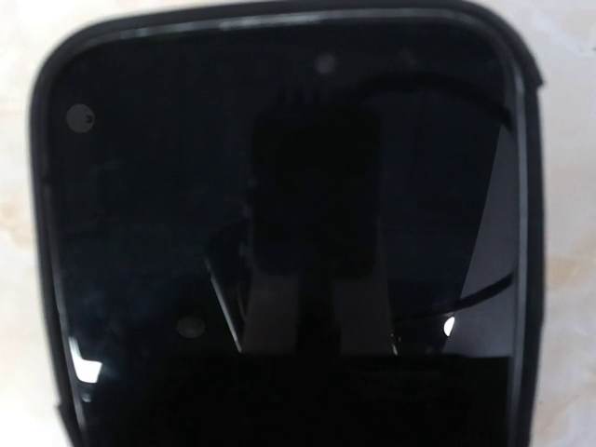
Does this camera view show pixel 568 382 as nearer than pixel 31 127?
Yes

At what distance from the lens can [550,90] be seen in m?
0.114

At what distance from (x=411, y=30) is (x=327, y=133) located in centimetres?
3.8

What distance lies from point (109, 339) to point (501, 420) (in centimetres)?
10.0

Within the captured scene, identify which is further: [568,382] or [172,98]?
[172,98]

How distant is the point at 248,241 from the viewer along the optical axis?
0.117 m

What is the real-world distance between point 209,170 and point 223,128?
1.2 centimetres

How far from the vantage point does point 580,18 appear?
0.382 feet

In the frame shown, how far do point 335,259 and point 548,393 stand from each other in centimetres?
6.1

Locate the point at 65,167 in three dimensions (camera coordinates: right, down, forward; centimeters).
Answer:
(-6.5, -1.6, 12.8)

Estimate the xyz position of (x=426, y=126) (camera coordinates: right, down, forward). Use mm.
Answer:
(34, -25, 118)

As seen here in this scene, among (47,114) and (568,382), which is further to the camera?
(47,114)

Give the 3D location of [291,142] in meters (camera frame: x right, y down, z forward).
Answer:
(-0.001, -0.021, 0.121)

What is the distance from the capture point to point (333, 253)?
4.44 inches

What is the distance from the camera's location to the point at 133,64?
5.13 inches

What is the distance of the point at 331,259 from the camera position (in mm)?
112

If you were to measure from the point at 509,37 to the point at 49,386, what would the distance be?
6.17 inches

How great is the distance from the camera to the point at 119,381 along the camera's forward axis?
11.6 cm

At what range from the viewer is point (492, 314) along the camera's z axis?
0.356 feet

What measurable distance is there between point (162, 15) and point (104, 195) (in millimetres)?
56

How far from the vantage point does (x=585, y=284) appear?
0.105 metres
